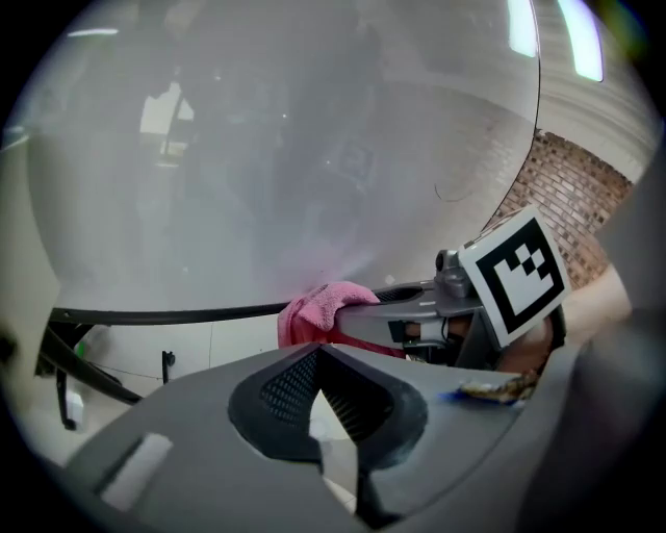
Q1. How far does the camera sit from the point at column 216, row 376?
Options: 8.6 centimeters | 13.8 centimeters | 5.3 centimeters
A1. 5.3 centimeters

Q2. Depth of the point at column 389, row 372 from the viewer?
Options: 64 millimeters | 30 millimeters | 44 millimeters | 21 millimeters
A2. 64 millimeters

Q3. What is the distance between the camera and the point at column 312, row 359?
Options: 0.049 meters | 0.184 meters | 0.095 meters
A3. 0.095 meters

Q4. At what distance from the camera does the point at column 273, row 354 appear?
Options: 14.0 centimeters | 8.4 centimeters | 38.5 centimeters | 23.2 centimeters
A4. 8.4 centimeters

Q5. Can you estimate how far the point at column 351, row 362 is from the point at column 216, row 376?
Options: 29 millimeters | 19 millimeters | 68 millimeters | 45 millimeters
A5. 68 millimeters

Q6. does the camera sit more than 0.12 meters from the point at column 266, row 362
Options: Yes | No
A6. No

